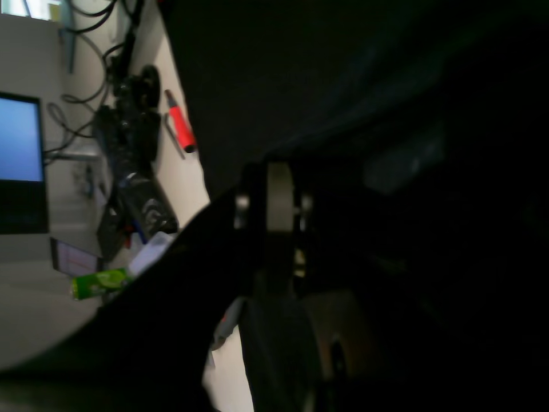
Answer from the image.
1. Which is closer to the camera if you compare the spot at pixel (68, 307) and the green can seen at (100, 282)? Answer in JSON.
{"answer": "green can seen at (100, 282)"}
2. How far is the green can seen at (100, 282) from the spot at pixel (271, 132) in inches? No need to be exact. Answer in JSON.
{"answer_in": 28}
3. In this picture, how far from the camera is the spot at pixel (102, 147) in inches? No need to be exact. Answer in JSON.
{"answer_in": 25}
4. How long would a straight line from the spot at pixel (21, 249) to the spot at pixel (68, 307) be in inches? No need to be exact. Answer in JSON.
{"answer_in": 15}
5. How much distance separates the camera from the spot at pixel (271, 132) in inches? No need to be exact. Answer in JSON.
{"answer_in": 11}
6. How far away does the spot at pixel (123, 162) sit from the point where this was shot in inches? No need to be exact. Answer in JSON.
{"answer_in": 22}
